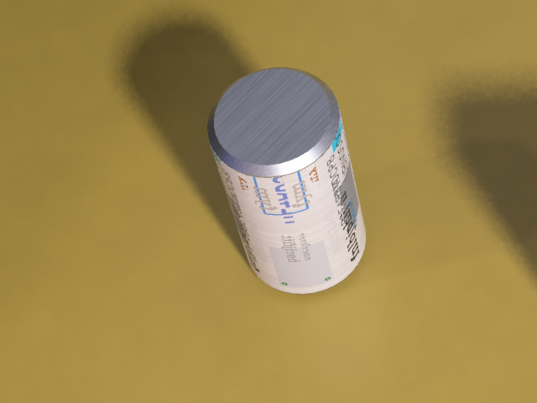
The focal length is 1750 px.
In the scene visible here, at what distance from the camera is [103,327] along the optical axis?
95.1cm

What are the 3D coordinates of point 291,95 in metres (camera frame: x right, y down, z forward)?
(0.011, -0.052, 0.863)

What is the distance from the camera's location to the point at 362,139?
39.01 inches

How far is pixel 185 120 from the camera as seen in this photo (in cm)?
101.8

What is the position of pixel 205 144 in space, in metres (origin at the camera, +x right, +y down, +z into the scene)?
(-0.036, -0.033, 1.007)

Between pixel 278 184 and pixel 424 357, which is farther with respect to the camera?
pixel 424 357

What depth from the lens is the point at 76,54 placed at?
1.06m

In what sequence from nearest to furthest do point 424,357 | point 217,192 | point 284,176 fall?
point 284,176 < point 424,357 < point 217,192

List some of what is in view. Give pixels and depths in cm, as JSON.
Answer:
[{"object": "can", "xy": [289, 179], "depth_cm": 84.6}]

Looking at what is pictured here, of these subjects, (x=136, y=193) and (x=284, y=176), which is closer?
(x=284, y=176)

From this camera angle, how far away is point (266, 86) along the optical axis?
0.87 m

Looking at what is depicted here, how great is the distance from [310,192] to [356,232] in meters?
0.07

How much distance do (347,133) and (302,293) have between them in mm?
109

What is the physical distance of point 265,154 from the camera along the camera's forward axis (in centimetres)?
84.6

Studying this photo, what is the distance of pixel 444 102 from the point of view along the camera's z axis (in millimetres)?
996

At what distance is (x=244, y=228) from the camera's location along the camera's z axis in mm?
903

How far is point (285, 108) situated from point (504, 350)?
0.17 meters

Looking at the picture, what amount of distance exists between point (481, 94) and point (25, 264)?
0.28m
